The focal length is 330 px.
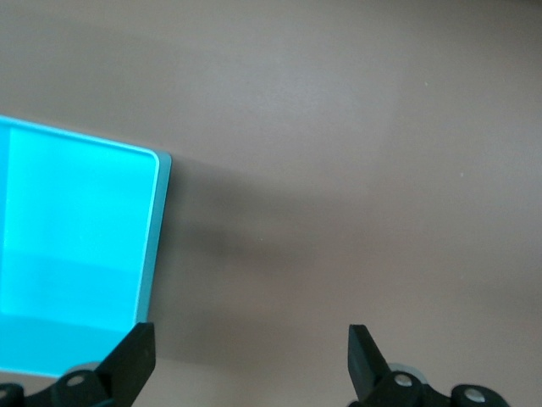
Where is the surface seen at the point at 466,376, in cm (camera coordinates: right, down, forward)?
(35.1, 30.9, 59.3)

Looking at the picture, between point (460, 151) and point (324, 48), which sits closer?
point (324, 48)

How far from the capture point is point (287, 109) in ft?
1.533

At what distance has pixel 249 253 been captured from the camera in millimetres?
514

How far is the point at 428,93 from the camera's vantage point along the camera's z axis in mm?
472

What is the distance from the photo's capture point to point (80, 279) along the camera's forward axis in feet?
1.641

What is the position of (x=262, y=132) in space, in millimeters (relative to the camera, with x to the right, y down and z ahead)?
(-17, -107, 473)

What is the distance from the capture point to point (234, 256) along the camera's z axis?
1.686 feet

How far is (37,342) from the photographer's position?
468 mm

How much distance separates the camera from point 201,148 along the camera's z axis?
1.552 feet

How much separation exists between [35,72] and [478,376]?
2.840 ft

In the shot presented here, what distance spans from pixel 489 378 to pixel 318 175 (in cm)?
49.8

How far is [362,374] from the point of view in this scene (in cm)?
12.2

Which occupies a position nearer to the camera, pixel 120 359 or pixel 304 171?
pixel 120 359

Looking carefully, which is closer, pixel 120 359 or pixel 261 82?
pixel 120 359

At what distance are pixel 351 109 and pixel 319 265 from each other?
0.797 ft

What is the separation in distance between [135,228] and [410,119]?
17.17 inches
